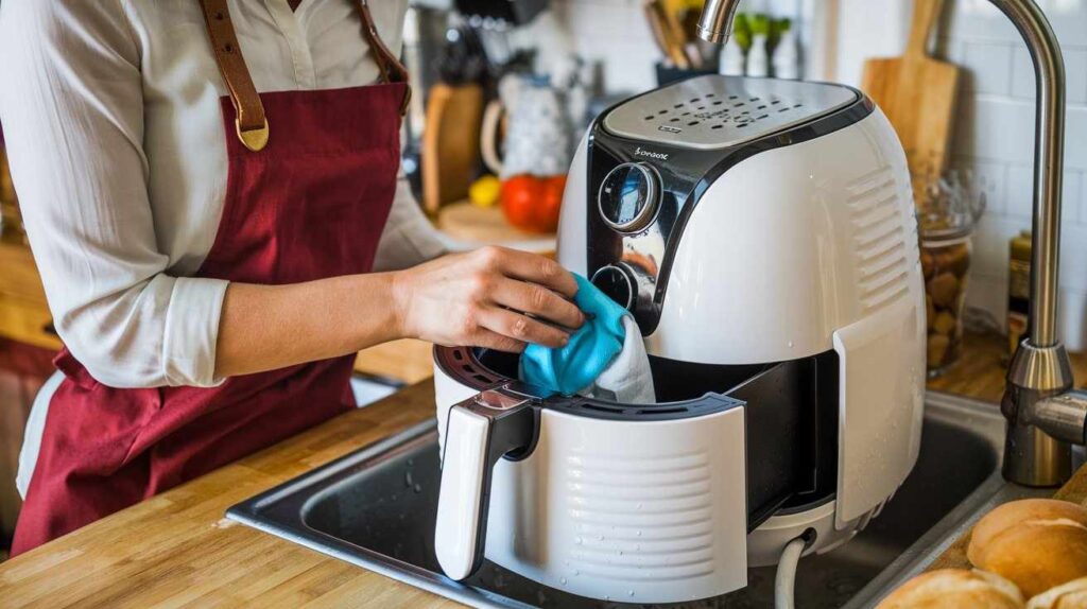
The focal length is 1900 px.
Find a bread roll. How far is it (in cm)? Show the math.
Location: (954, 592)
Edge pixels: (876, 606), (1019, 591)
Span in pixels = √((1019 - 876)² + (606 - 591)²) = 144 px
Real span ≈ 8.7 cm
Distance from the camera = focal length × real span / span in pixels = 1900 × 8.7 / 144 = 114.8 cm
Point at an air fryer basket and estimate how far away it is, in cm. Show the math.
Location: (712, 388)
Edge pixels: (435, 353), (835, 440)
Span in pixels = √((835 - 435)² + (440 - 353)²) = 409 px
Real span ≈ 29.0 cm
Distance from the camera = focal length × real span / span in pixels = 1900 × 29.0 / 409 = 134.7 cm
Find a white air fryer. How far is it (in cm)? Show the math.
Location: (726, 349)
Edge pixels: (556, 584), (869, 102)
Span in pixels = √((869 - 556)² + (584 - 102)²) = 575 px
Real span ≈ 39.7 cm
Distance from the camera = focal length × real span / span in pixels = 1900 × 39.7 / 575 = 131.2 cm
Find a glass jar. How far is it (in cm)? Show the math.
Location: (945, 295)
Edge pixels: (942, 373), (947, 233)
Span in pixels = √((947 - 942)² + (373 - 233)²) = 140 px
Real span ≈ 13.2 cm
Distance from the camera = focal length × real span / span in pixels = 1900 × 13.2 / 140 = 179.1 cm
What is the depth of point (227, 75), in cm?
141.9
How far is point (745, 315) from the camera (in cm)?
130.4
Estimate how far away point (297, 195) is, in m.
1.500
